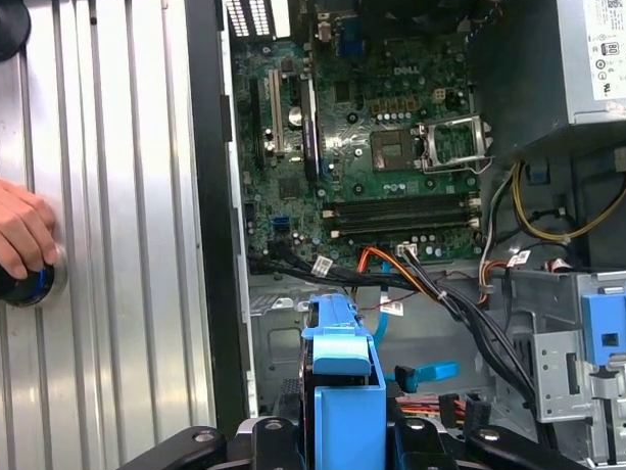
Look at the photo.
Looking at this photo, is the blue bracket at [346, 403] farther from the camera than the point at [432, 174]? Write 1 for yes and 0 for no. 0
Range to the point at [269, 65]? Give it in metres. 0.426 m
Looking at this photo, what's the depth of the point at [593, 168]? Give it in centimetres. 40.0 cm
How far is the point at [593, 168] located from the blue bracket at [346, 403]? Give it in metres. 0.406 m
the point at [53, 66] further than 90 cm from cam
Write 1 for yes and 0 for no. 0
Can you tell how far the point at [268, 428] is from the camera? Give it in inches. 4.3 in
